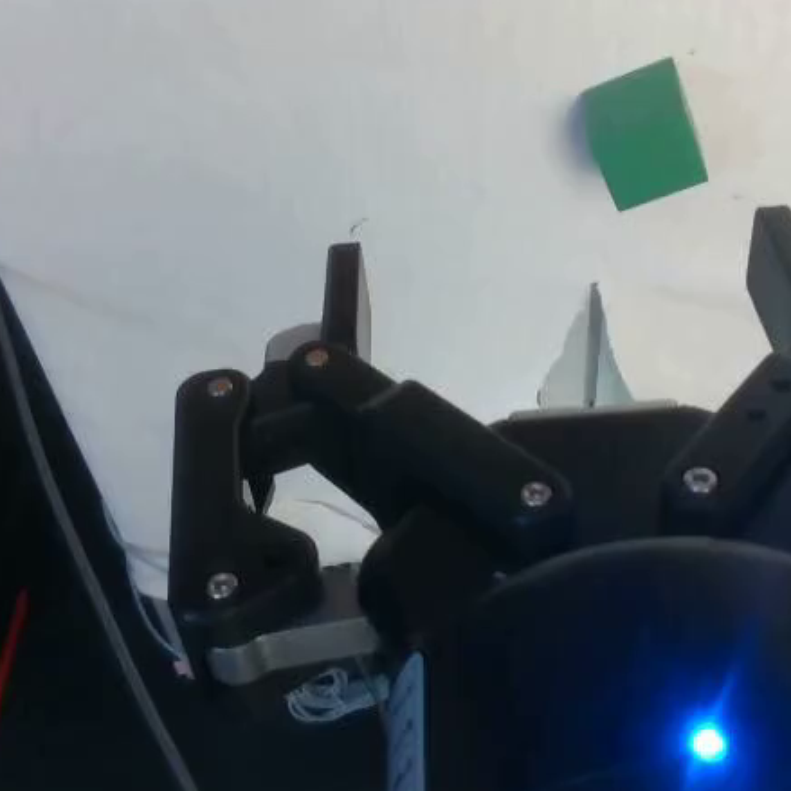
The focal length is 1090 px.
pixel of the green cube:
(645, 132)
